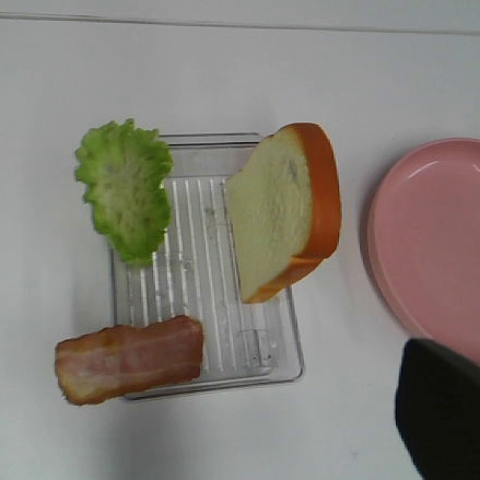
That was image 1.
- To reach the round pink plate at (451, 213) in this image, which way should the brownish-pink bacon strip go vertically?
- up
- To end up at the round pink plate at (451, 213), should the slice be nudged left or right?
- right
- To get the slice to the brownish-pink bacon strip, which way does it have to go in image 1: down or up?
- down
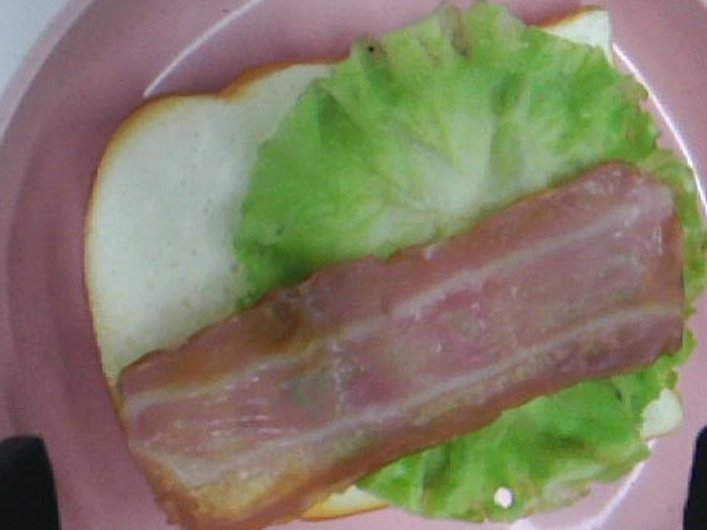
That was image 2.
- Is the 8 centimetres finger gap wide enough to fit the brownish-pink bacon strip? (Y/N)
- Y
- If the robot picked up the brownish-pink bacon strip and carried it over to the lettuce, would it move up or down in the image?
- up
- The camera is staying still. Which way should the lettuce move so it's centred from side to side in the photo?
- left
